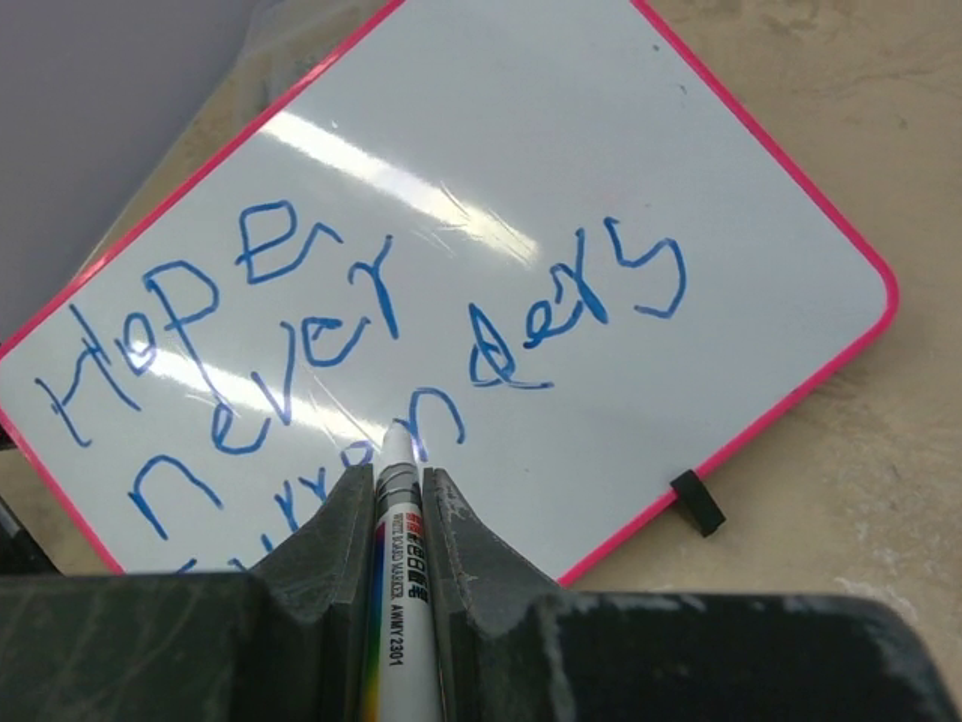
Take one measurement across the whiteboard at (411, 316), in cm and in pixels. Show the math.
Physical size ≈ 29.6 cm
Edges: (247, 128), (610, 545)
Size in the image = √((610 − 247)² + (545 − 128)²) = 553 px
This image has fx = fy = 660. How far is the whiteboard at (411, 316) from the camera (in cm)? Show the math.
Distance from the camera = focal length × physical size / size in the image = 660 × 29.6 / 553 = 35.3 cm
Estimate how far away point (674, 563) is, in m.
0.345
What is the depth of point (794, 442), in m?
0.345
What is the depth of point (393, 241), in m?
0.349
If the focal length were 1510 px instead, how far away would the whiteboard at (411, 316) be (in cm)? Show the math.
Distance from the camera = focal length × physical size / size in the image = 1510 × 29.6 / 553 = 80.8 cm
